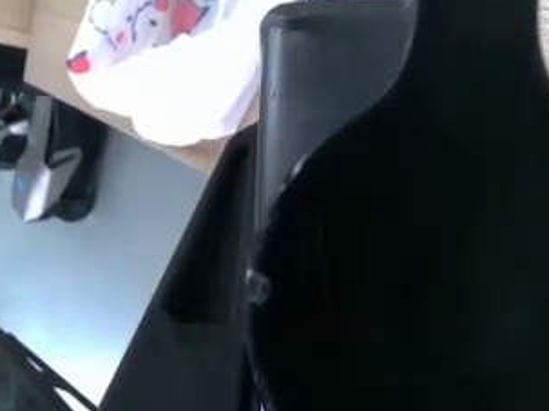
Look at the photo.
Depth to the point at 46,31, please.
Estimated at 30.8 inches.
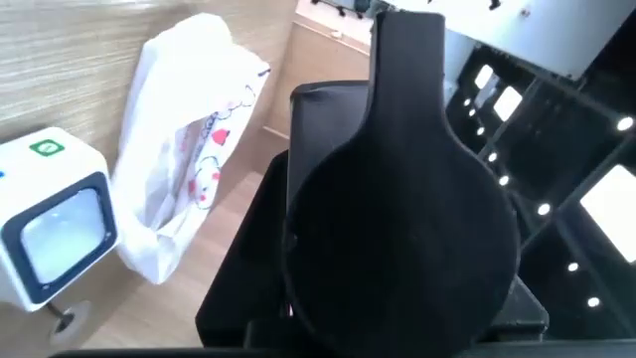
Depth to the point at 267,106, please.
Estimated at 32.7 inches.
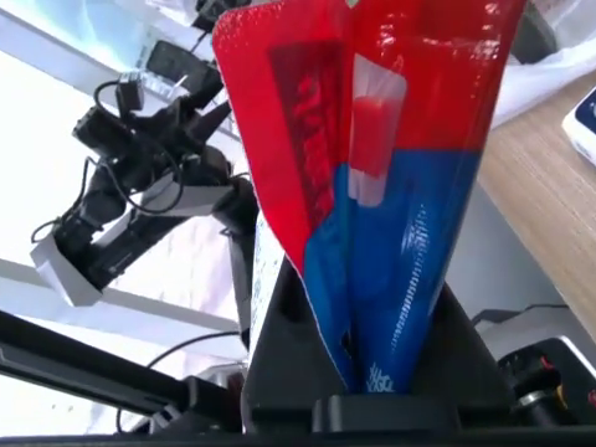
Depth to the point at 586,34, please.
Estimated at 18.1 inches.
